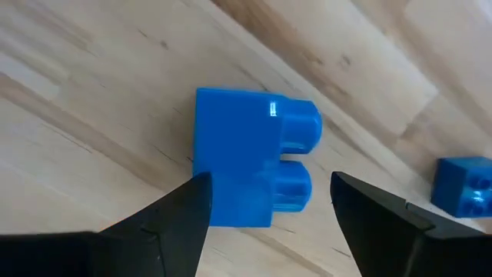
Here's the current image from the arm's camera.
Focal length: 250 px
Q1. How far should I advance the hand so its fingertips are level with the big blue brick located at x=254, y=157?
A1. roughly 0.5 cm

